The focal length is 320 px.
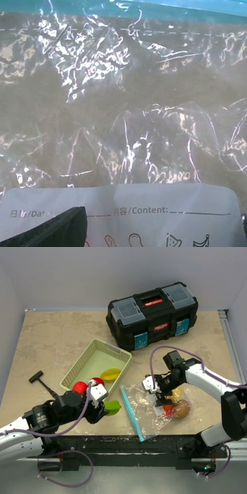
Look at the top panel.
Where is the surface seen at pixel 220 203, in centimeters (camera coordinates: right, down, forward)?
(4.7, 3.9, 14.8)

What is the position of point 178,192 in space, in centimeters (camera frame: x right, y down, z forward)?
(2.6, 3.2, 14.7)

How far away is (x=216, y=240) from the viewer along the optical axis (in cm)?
14.1

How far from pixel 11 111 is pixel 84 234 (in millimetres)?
101

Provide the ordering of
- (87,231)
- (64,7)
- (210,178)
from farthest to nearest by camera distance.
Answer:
(210,178), (64,7), (87,231)

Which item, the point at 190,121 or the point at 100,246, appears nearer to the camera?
the point at 100,246

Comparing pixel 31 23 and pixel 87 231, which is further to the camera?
pixel 31 23

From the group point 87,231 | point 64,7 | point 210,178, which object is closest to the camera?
point 87,231

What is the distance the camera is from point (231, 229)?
144 millimetres

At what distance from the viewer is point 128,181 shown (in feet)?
0.657

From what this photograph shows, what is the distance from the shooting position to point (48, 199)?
0.164 meters

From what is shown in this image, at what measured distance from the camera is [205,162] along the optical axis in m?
0.198

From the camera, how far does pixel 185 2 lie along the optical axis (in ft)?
0.532

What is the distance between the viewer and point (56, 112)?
0.677 feet

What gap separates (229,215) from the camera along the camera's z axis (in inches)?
5.78

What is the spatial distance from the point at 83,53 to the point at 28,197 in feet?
0.308

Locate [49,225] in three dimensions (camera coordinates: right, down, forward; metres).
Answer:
(-0.025, 0.036, 0.115)

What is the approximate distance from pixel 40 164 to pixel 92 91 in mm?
56

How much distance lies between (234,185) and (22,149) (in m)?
0.134

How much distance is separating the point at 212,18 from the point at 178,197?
9.9 centimetres

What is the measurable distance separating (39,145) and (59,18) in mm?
80

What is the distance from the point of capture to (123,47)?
20.6 centimetres

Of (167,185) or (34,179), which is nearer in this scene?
(167,185)
